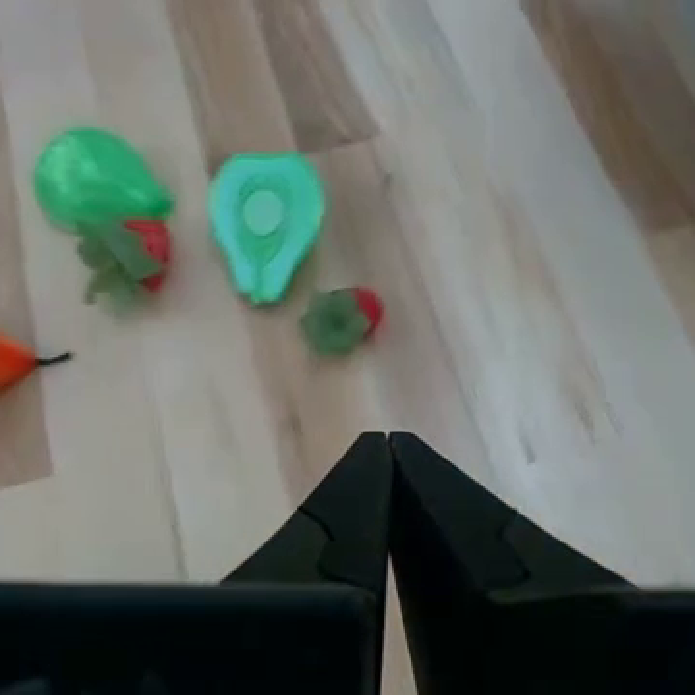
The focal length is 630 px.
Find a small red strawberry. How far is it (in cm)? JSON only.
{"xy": [342, 317], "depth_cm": 24.9}
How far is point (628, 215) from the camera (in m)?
0.278
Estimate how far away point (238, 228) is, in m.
0.260
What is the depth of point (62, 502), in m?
0.243
